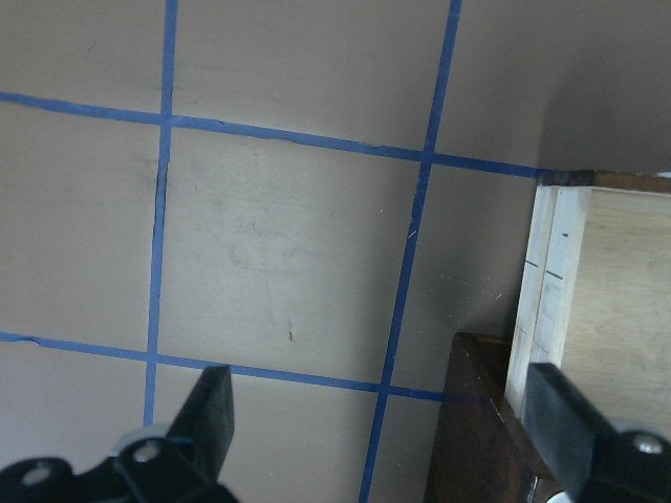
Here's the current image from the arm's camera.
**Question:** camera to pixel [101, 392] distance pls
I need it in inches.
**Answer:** 20.0 inches

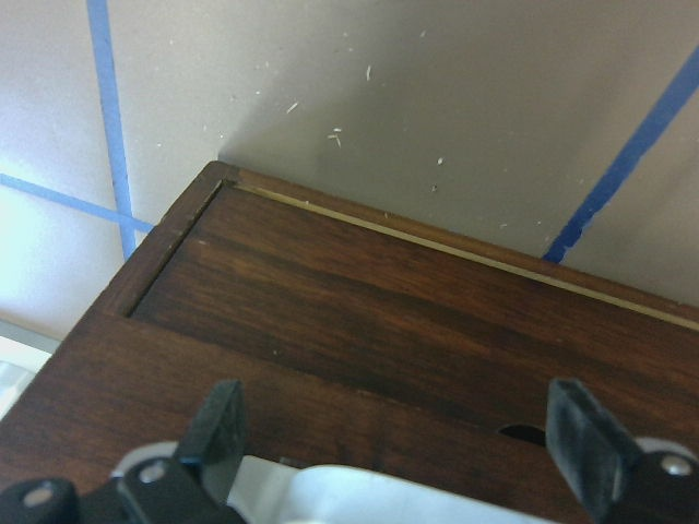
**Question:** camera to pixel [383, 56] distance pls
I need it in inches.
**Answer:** 8.3 inches

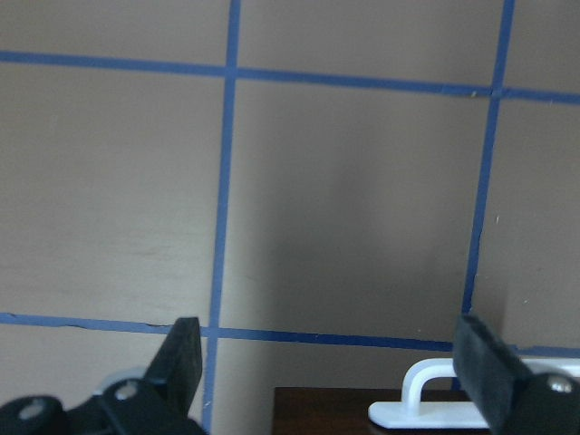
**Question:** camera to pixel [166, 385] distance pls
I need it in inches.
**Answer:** 4.3 inches

